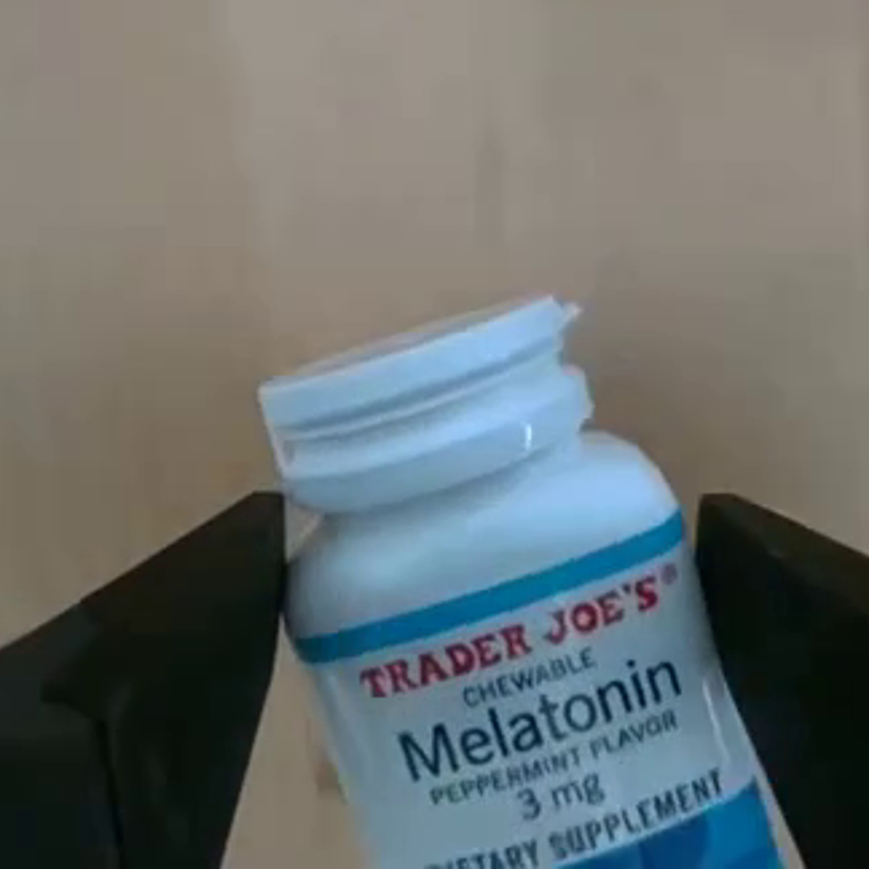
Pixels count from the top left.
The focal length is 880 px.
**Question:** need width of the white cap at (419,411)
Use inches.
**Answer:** 0.6

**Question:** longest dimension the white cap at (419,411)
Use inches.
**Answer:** 1.3

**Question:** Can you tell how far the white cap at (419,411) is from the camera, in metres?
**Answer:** 0.091

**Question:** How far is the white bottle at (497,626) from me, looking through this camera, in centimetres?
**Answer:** 8.8

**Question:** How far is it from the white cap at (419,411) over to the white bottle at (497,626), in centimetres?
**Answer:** 2.3

